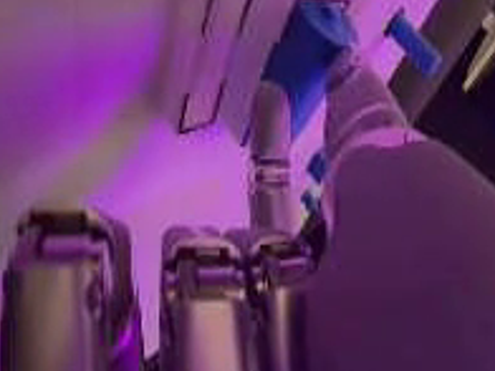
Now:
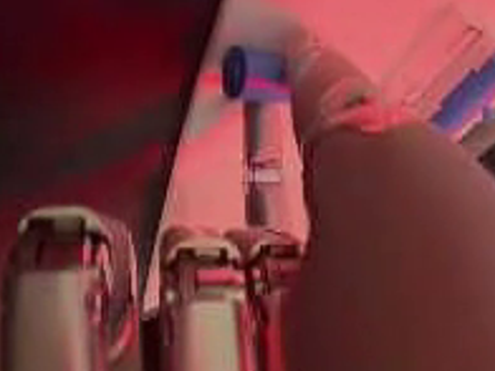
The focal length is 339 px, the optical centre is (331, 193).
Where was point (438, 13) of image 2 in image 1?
out of view
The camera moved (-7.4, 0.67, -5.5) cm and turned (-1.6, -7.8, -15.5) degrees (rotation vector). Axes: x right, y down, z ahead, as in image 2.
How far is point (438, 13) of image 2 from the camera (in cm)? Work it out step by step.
In image 1: out of view, so can't triangulate
Depth ≈ 15.1 cm
